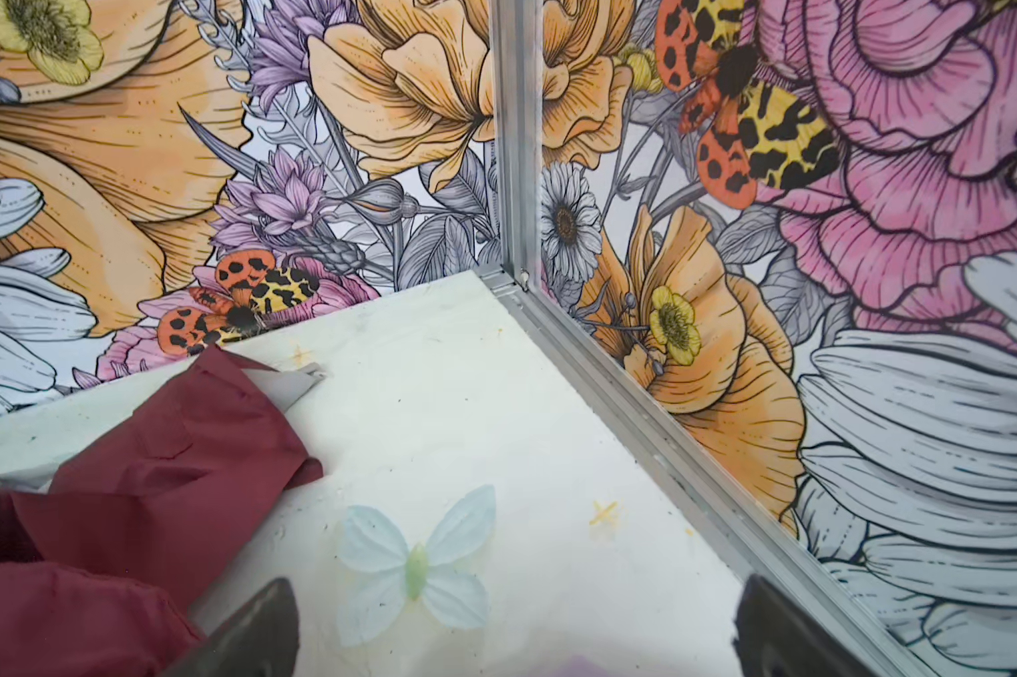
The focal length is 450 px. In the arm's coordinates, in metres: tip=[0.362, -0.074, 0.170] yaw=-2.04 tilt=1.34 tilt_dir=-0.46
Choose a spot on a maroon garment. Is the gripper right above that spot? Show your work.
Maroon garment: at (157, 503)
Spot straight below the gripper: below the image
Offset right in the image ~ -0.234 m
Offset up in the image ~ 0.123 m
Image right, in the arm's axes = (cos(yaw), sin(yaw)) = (cos(-2.04), sin(-2.04)) = (-0.452, -0.892)
Image up, in the arm's axes = (-sin(yaw), cos(yaw)) = (0.892, -0.452)
Move = offset right * image right + offset up * image up = -0.234 * (-0.452, -0.892) + 0.123 * (0.892, -0.452) = (0.215, 0.153) m
Target = tip + move = (0.362, -0.074) + (0.215, 0.153) = (0.577, 0.079) m
Distance to move = sqrt(0.215**2 + 0.153**2) = 0.264 m
Lined up (within 0.02 m)? 0.264 >= 0.02, so no
